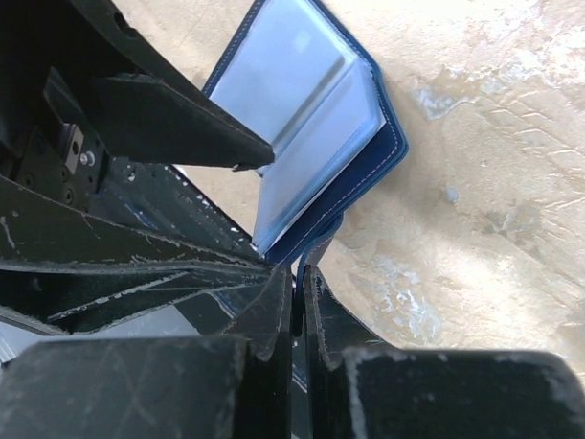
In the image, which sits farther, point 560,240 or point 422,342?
point 422,342

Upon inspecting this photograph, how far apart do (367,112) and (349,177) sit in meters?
0.03

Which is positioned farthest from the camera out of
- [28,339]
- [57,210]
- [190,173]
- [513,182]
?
[28,339]

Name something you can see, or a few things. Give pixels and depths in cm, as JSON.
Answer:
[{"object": "card holder", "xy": [296, 88], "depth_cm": 22.3}]

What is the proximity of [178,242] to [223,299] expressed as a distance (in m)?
0.19

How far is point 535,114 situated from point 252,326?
15.6 centimetres

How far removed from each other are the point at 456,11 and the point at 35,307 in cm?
20.4

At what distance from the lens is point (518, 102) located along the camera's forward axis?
16.5cm

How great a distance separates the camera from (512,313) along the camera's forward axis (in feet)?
0.61

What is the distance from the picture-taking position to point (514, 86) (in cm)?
16.5

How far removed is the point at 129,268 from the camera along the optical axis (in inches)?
4.23

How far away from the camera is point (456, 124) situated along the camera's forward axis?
18.2 centimetres

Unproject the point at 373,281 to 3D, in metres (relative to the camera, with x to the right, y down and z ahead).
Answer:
(0.050, 0.038, 0.228)

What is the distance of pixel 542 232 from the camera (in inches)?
6.75

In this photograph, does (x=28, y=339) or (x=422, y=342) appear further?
(x=28, y=339)

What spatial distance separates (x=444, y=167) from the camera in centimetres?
19.0

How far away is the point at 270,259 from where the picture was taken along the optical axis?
7.44 inches

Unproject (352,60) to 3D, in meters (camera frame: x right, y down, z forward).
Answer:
(0.032, -0.085, 0.203)
